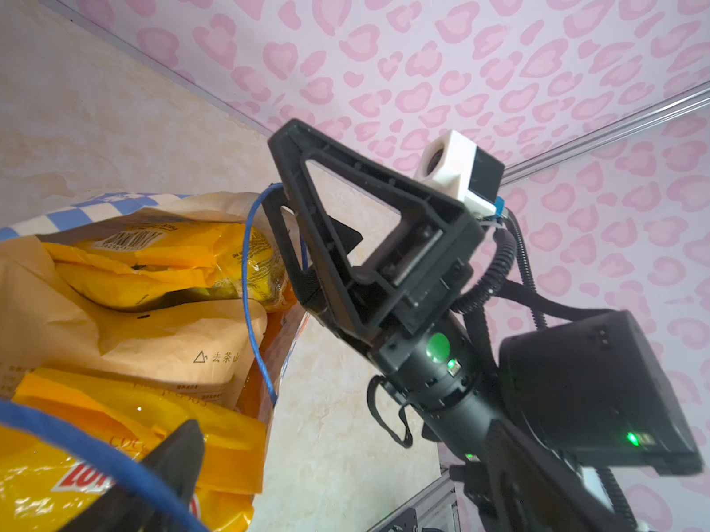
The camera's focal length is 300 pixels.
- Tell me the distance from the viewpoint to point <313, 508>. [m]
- It's 0.488 metres away.
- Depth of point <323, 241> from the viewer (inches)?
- The camera is 4.5 inches from point <323, 241>.
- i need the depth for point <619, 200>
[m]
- It's about 0.716 metres away.
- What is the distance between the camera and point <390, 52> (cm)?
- The depth is 50.9 centimetres.
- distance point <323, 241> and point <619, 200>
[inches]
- Roughly 34.6 inches in a straight line.
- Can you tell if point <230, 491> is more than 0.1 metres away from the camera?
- yes
